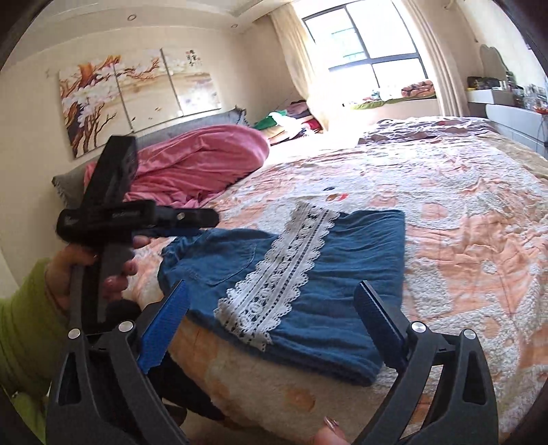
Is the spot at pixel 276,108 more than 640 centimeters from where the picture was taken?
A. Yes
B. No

B

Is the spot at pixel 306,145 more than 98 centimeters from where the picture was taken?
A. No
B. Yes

B

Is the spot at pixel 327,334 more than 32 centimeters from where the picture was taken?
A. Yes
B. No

B

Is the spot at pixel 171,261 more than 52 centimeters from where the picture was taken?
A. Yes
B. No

B

